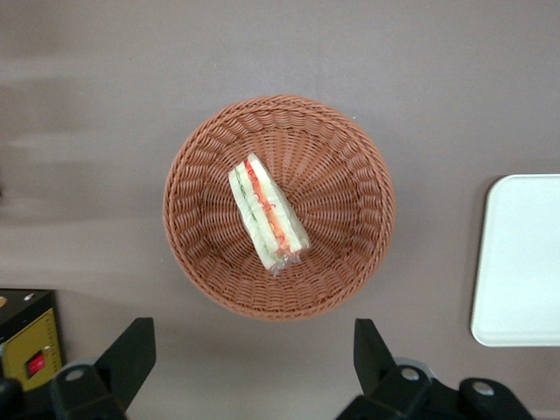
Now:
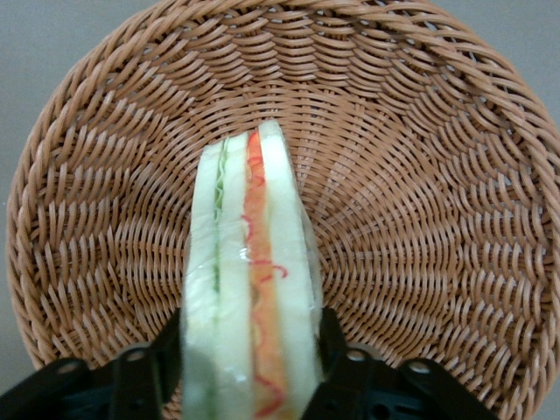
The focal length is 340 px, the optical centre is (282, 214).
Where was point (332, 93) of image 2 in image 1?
[272, 131]
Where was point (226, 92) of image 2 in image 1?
[228, 146]
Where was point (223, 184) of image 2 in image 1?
[242, 185]
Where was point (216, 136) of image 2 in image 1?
[230, 166]
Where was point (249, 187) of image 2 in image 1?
[252, 182]
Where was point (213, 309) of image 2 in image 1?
[256, 225]
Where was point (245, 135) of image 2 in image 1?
[243, 162]
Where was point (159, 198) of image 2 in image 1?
[215, 200]
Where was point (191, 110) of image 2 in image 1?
[216, 159]
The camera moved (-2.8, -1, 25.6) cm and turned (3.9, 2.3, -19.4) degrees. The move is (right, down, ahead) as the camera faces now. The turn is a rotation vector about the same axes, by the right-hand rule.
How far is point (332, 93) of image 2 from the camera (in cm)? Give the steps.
In image 1: (272, 131)
Lens distortion: small
Without the rotation = (272, 131) rotated by (-3.9, -2.3, 19.4) degrees = (283, 154)
Parallax in y = 154 − 93 = 61 px
Pixels from centre = 154 − 214 = -60 px
Depth = (focal length × move down − pixels from centre × move ahead) ÷ parallax = (340 × (-1) − (-60) × 25.6) ÷ 61 = (-340 − (-1536)) ÷ 61 = 1196 ÷ 61 = 19.6 cm
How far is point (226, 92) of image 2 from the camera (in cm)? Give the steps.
In image 1: (228, 146)
Lens distortion: small
Without the rotation = (228, 146) rotated by (-3.9, -2.3, 19.4) degrees = (237, 153)
Parallax in y = 153 − 92 = 61 px
Pixels from centre = 153 − 214 = -61 px
Depth = (focal length × move down − pixels from centre × move ahead) ÷ parallax = (340 × (-1) − (-61) × 25.6) ÷ 61 = (-340 − (-1561.6)) ÷ 61 = 1221.6 ÷ 61 = 20.0 cm
